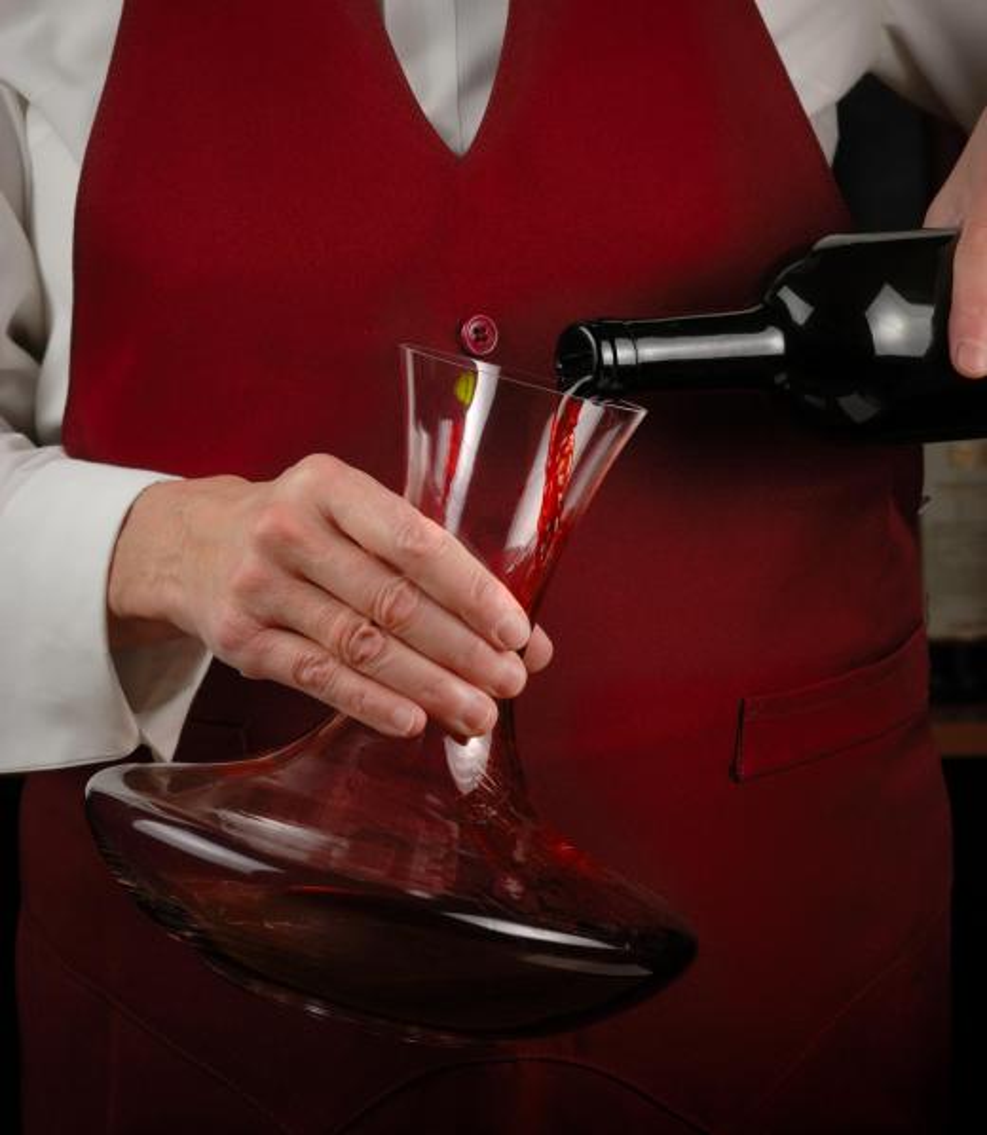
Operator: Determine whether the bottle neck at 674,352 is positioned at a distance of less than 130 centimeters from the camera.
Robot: Yep.
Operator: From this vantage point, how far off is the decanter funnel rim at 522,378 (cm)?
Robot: 74.6 centimeters.
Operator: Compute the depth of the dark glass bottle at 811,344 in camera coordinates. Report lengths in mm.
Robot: About 812 millimeters from the camera.
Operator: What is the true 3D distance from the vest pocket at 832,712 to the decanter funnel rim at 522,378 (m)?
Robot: Approximately 0.240 meters.
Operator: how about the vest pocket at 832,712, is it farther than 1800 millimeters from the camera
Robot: Nope.
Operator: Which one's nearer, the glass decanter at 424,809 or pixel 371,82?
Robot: The glass decanter at 424,809 is closer.
